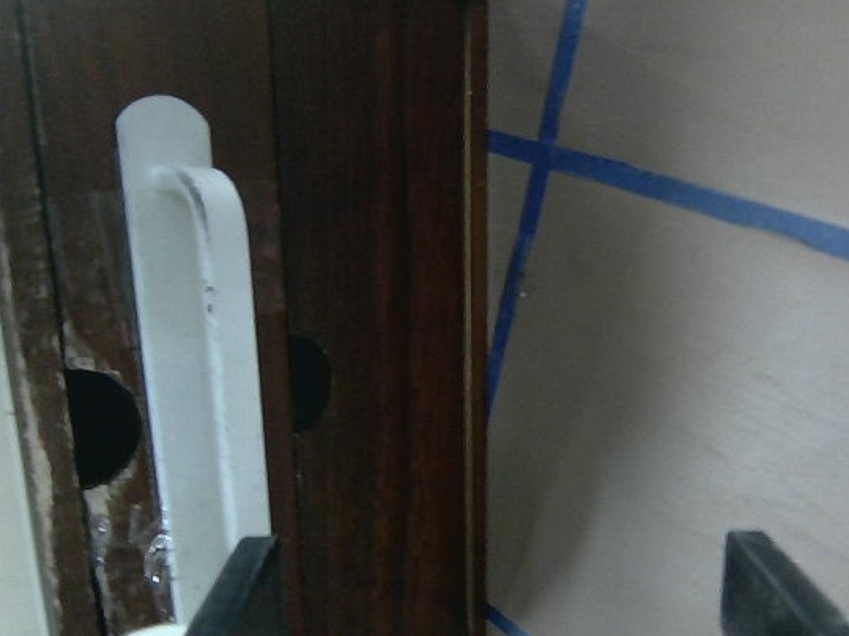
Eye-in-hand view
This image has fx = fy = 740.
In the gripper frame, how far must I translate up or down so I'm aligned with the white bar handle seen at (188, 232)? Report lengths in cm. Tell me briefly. You'd move 6.5 cm up.
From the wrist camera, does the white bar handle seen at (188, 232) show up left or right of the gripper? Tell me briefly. Pretty sure it's left.
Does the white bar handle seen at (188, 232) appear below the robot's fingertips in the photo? No.
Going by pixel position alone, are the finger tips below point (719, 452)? Yes.
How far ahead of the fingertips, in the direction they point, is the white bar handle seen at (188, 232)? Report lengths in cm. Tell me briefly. Looks like 8.0 cm.
